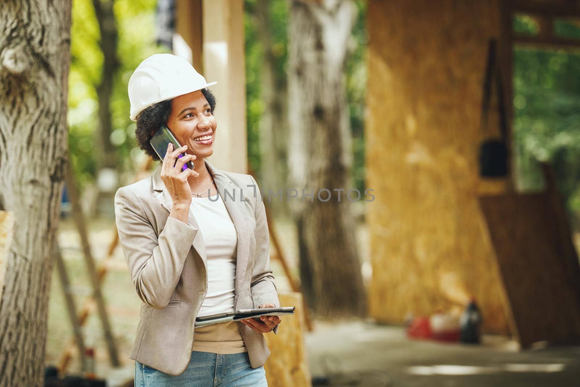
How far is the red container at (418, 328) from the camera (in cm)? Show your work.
Edge pixels: (406, 331), (432, 331)
Real span ≈ 28.3 cm
Span in the image = 432 − 406 = 26 px
Focal length ≈ 1280 px
Depth = focal length × real span ÷ span in the image = 1280 × 28.3 ÷ 26 = 1393.2 cm
